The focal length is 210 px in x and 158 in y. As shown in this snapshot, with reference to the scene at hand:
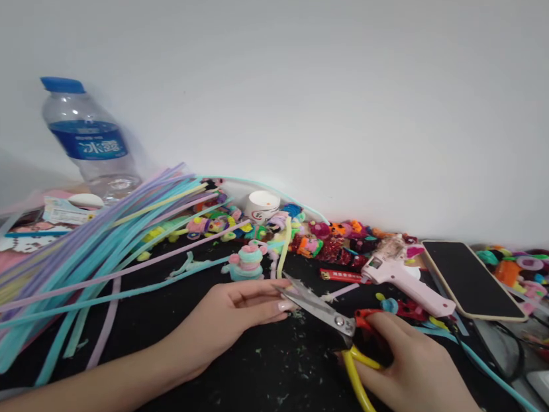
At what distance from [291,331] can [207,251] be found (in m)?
0.177

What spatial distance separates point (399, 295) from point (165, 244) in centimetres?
35.4

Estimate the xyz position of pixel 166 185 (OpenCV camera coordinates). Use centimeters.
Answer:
(-16.4, -4.3, 33.0)

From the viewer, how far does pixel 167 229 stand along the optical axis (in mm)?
308

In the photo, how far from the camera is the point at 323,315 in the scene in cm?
21.3

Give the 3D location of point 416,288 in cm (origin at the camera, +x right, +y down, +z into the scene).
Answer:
(18.4, 14.2, 26.2)

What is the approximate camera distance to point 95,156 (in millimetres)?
280

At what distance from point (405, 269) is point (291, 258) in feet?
0.532

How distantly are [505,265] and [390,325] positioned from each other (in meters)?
0.310

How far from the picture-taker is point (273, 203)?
33.4cm

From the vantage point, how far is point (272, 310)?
0.701 feet

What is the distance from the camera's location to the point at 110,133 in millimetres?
274

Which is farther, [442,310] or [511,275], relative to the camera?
[511,275]

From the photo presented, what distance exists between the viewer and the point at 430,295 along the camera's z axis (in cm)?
25.2

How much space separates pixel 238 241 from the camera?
0.338 metres

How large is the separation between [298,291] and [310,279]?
88mm

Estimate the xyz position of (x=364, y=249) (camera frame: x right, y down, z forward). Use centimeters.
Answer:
(14.8, 9.5, 33.5)

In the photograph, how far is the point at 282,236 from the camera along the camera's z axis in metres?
0.317

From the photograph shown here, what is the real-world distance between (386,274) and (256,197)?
9.31 inches
